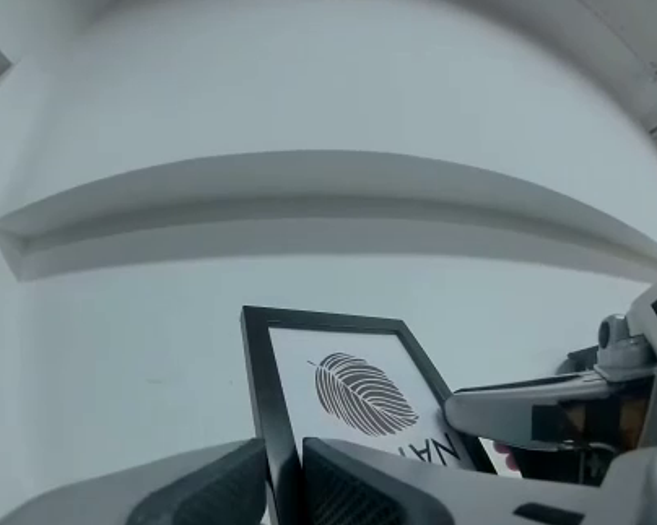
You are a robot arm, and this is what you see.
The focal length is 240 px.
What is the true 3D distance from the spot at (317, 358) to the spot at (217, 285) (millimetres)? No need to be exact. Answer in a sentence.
It comes to 445 millimetres.
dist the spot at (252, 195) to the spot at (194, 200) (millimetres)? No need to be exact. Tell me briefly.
About 147 millimetres apart.
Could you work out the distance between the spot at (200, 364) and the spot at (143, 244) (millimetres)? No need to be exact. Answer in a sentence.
That's roughly 343 millimetres.
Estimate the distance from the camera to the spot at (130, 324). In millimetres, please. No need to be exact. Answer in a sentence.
The depth is 449 millimetres.
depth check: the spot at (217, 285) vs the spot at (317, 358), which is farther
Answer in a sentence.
That's the spot at (217, 285).
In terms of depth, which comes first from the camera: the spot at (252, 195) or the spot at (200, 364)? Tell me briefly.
the spot at (200, 364)
